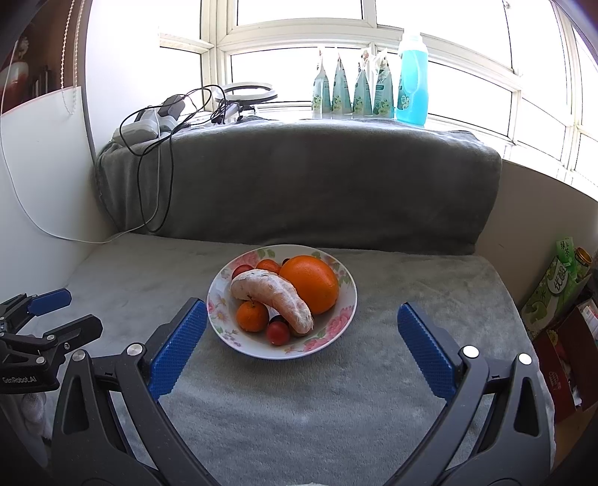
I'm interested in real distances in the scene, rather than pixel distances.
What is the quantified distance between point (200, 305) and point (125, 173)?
44.2cm

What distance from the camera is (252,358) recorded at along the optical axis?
22.2cm

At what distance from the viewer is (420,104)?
1.598ft

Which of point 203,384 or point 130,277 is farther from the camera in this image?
point 130,277

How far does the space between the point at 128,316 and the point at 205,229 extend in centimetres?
22.2

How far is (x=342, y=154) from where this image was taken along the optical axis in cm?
31.4

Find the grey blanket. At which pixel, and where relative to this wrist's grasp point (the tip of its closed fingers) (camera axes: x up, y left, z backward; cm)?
(299, 411), offset (-13.0, 0.2, -4.2)

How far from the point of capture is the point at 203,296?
0.975 feet

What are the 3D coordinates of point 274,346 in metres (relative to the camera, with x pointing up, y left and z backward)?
(-0.114, 0.026, -0.217)

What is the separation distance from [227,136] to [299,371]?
1.088ft

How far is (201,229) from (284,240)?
0.547ft

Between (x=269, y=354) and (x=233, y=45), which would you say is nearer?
(x=269, y=354)

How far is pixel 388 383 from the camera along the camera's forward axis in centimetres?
18.8

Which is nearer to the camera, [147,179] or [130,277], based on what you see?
[130,277]

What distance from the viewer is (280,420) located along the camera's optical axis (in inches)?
6.41

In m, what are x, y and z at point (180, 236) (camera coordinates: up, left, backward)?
(-0.001, 0.249, -0.437)

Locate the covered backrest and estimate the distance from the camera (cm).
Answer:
(299, 180), 34.4 cm

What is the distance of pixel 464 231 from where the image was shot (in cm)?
33.8

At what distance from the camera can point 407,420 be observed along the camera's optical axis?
0.148 meters
